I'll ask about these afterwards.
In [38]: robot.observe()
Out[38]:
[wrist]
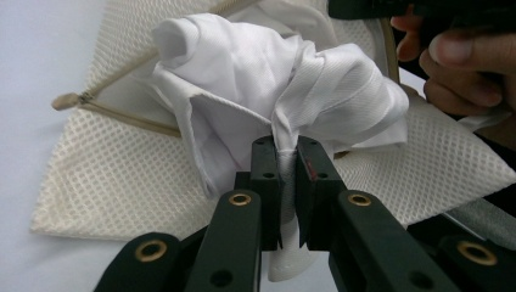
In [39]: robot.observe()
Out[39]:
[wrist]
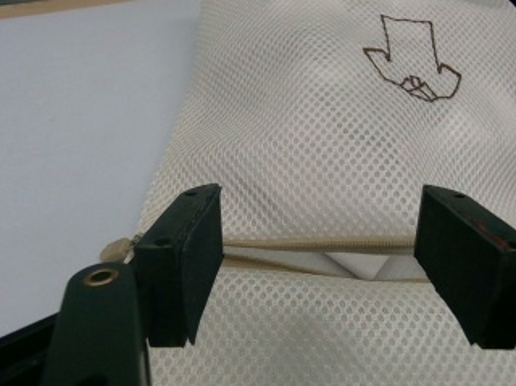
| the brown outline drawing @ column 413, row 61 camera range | 195mm |
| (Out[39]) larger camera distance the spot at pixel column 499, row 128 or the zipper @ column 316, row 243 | the spot at pixel column 499, row 128 |
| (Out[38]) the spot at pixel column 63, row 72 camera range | 211mm |
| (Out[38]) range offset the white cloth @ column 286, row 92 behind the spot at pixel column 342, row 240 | 26mm |
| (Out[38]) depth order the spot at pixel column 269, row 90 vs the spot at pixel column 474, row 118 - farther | the spot at pixel column 474, row 118 |
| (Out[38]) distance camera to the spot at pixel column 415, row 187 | 163mm |
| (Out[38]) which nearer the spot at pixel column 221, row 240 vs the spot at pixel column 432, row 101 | the spot at pixel column 221, row 240 |
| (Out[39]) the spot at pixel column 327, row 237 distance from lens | 152mm |
